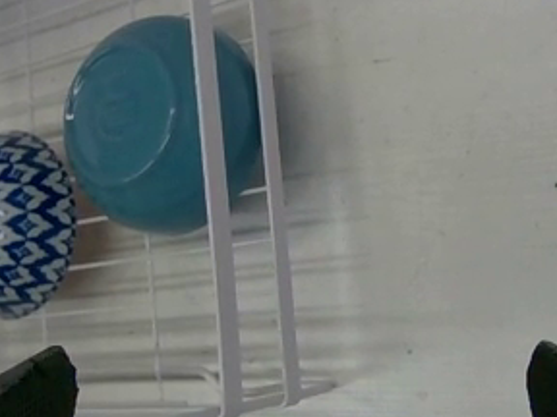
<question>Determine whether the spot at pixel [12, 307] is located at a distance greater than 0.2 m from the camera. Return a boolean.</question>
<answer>True</answer>
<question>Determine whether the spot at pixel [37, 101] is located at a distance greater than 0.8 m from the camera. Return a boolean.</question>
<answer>False</answer>
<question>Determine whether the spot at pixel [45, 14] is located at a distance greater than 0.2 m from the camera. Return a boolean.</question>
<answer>True</answer>
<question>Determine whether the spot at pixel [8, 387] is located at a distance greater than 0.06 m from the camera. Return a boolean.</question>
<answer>True</answer>
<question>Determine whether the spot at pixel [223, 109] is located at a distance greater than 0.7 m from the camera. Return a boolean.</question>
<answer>False</answer>
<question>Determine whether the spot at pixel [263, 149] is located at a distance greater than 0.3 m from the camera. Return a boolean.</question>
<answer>True</answer>
